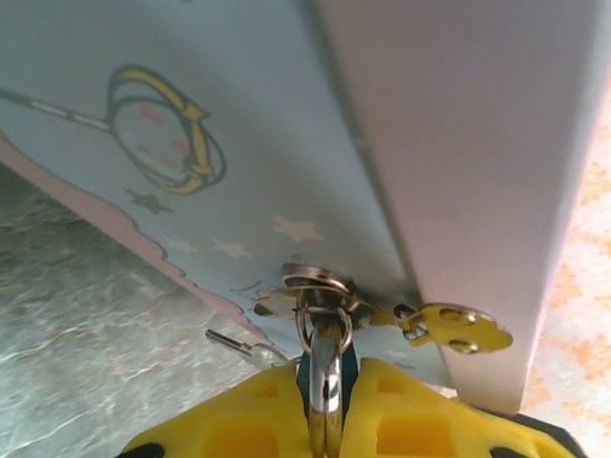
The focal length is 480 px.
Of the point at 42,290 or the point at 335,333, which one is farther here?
the point at 42,290

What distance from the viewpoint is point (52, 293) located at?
0.11 m

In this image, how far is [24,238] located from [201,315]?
2.71 inches

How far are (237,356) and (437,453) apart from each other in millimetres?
124

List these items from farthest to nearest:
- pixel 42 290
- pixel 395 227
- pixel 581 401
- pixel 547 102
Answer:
pixel 581 401
pixel 42 290
pixel 395 227
pixel 547 102

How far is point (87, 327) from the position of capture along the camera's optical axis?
123 mm

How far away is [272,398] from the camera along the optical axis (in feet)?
0.26

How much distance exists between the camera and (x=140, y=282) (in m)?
0.13

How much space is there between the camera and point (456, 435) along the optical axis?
2.69 inches

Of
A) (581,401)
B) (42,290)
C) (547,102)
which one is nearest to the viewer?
(547,102)

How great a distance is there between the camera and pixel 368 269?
74mm

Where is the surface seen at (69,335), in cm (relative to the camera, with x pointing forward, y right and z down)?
(11.9, -5.8, 2.6)

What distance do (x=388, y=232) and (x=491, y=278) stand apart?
0.02m

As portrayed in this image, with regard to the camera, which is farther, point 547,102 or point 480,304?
point 480,304

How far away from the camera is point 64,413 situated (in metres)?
0.12

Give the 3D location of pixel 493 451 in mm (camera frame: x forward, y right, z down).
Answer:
(62, 25, 29)

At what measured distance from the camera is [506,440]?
0.06m

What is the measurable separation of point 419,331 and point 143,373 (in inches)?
3.69

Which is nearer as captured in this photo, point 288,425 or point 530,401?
point 288,425

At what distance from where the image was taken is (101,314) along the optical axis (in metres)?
0.12

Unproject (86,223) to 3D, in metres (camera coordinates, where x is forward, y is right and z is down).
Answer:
(0.114, -0.052, -0.001)

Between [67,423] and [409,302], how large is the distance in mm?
99

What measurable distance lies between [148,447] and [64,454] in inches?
3.27
